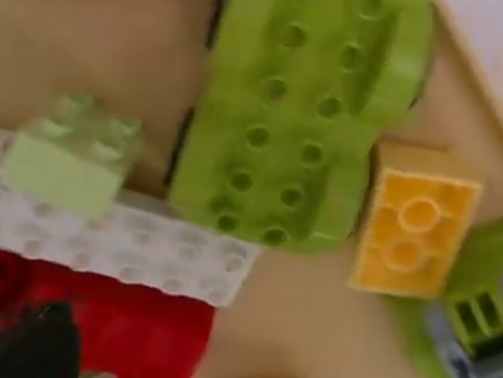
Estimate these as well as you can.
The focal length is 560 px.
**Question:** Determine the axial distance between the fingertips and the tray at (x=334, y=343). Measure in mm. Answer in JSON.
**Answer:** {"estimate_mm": 99}

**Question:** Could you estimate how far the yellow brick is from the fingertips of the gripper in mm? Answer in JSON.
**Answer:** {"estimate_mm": 92}

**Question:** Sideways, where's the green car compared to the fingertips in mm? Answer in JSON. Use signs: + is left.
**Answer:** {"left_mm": 3}

